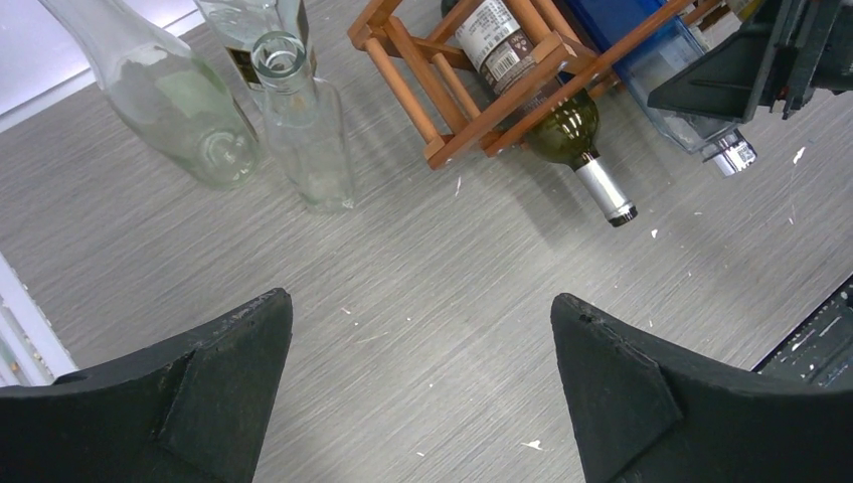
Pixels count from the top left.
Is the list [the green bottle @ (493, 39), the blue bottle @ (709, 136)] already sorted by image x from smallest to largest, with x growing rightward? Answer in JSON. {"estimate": "yes"}
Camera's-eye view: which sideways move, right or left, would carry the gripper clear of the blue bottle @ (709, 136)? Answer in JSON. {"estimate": "left"}
